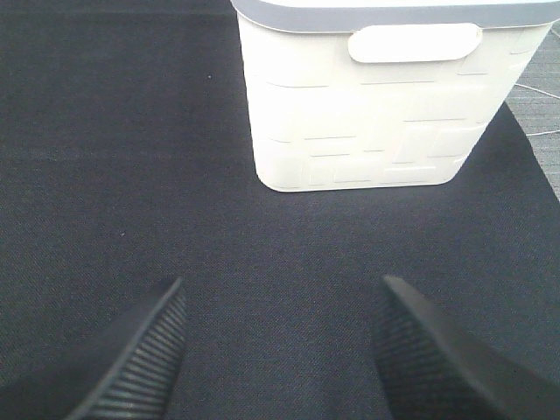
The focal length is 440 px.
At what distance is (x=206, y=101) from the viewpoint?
53.7 centimetres

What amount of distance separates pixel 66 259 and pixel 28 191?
9.8 centimetres

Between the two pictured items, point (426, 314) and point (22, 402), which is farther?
point (426, 314)

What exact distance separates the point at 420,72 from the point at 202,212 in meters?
0.239

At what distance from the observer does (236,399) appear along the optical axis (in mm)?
330

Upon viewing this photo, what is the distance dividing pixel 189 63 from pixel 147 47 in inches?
2.71

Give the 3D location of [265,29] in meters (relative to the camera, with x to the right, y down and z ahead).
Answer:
(-0.009, -0.105, 0.280)

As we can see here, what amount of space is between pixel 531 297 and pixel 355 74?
252 millimetres

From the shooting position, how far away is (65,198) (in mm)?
440

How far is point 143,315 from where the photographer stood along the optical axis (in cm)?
9.8

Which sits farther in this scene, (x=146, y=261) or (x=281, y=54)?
(x=146, y=261)

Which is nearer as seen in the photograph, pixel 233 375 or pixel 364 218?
pixel 233 375

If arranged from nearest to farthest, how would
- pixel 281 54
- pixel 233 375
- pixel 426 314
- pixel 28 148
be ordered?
1. pixel 426 314
2. pixel 281 54
3. pixel 233 375
4. pixel 28 148

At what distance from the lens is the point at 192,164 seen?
47.3cm

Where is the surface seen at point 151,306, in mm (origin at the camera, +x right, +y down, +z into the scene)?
(-30, 26, 102)

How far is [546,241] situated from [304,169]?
9.52 inches

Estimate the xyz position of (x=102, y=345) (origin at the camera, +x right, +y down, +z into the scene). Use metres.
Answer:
(-0.034, 0.029, 0.086)

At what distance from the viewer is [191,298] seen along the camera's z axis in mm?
378

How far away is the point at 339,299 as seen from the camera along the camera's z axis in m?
0.380

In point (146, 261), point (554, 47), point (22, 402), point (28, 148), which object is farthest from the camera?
point (554, 47)

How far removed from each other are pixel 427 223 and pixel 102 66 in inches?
17.56

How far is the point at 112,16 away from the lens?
0.648m

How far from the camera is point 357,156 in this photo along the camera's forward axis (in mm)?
396
